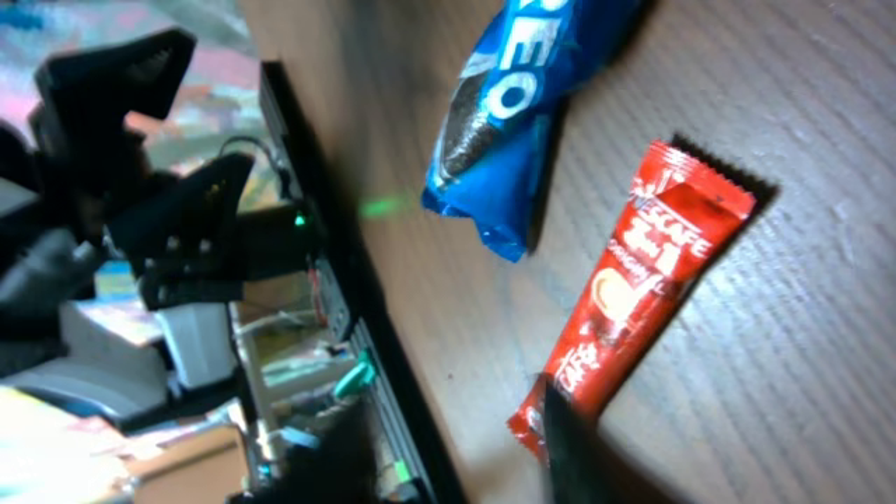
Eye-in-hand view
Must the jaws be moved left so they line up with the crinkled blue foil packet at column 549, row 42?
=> No.
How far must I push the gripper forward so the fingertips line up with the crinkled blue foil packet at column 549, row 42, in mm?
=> About 71 mm.
